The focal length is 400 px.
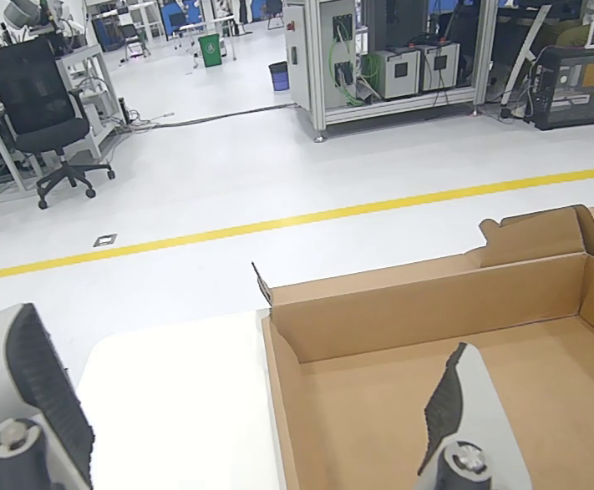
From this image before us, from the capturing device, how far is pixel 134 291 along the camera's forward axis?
1.833m

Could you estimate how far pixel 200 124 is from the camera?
13.555 ft

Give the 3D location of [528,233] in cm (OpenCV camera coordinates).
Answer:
(26.8, -1.2, 50.3)

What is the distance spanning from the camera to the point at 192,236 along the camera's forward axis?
2.225 metres

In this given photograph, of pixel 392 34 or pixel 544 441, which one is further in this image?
pixel 392 34

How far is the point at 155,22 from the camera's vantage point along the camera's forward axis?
21.370 ft

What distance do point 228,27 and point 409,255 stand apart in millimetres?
5943

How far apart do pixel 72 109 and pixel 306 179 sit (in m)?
1.935

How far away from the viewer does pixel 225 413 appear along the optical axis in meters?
0.363

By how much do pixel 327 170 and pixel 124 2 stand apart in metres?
5.405

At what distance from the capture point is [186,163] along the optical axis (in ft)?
10.686

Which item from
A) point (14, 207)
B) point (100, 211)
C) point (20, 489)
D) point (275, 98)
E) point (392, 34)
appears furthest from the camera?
point (275, 98)

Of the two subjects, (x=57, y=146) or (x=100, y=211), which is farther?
(x=57, y=146)

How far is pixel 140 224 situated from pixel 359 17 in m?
2.413

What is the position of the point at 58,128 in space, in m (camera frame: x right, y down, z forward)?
(-1.768, -0.882, 2.950)

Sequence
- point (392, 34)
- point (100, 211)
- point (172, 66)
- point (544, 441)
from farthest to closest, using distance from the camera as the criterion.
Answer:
point (172, 66), point (392, 34), point (100, 211), point (544, 441)

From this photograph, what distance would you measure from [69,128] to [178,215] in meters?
1.298

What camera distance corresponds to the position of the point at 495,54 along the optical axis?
139.56 inches

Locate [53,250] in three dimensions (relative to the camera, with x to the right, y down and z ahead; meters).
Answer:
(-1.469, 0.013, 2.279)

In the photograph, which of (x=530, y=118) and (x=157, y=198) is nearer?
(x=157, y=198)

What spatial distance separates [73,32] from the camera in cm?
391.1

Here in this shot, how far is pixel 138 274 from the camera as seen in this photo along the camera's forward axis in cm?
195.4

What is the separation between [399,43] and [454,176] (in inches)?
61.79
